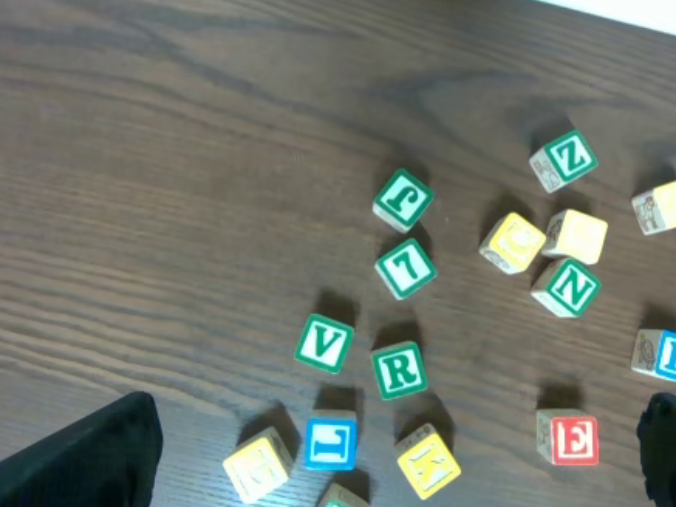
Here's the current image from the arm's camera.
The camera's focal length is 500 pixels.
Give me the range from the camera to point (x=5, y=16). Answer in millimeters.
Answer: 392 millimeters
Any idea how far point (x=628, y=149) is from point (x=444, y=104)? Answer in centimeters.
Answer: 14.6 centimeters
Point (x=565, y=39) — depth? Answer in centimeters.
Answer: 37.3 centimeters
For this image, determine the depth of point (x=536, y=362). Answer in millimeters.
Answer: 344 millimeters
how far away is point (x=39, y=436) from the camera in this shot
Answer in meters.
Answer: 0.352 meters
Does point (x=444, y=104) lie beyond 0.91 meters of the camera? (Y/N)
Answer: N
